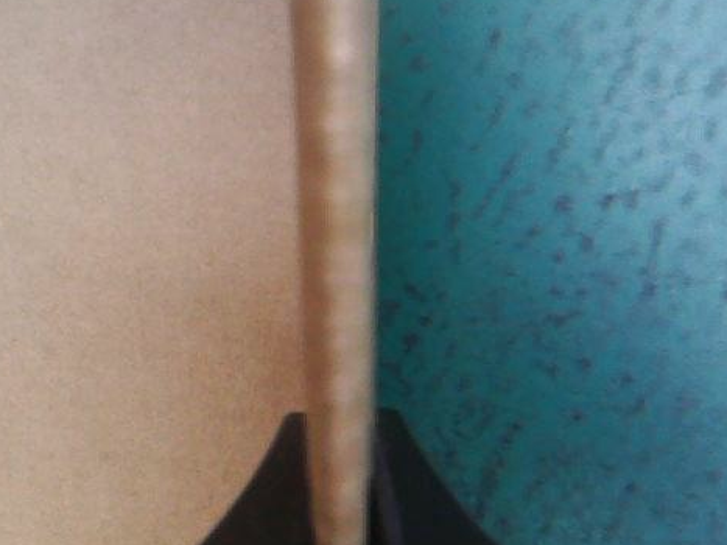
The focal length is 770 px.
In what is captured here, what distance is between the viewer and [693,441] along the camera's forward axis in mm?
169

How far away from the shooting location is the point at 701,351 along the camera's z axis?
0.169m

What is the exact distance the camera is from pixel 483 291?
182 mm

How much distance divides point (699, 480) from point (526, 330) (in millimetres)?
47

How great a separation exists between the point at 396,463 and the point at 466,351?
8.6 cm

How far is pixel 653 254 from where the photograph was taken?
0.563 ft

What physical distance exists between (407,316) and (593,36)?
0.077 m

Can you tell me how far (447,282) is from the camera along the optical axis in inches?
7.28

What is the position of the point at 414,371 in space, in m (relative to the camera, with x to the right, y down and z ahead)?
(0.012, 0.024, 0.188)

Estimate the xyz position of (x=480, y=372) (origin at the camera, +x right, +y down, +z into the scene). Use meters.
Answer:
(0.027, 0.024, 0.183)

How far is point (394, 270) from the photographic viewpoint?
0.620 ft

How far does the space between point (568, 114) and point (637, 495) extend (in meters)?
0.086

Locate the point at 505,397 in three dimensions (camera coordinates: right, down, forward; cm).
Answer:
(3.3, 2.9, 18.1)

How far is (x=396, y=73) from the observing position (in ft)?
0.614

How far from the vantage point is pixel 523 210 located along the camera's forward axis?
0.179 meters

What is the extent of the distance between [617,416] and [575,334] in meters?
0.020

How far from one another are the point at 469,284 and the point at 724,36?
75 millimetres

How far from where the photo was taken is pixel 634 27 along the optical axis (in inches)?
6.75
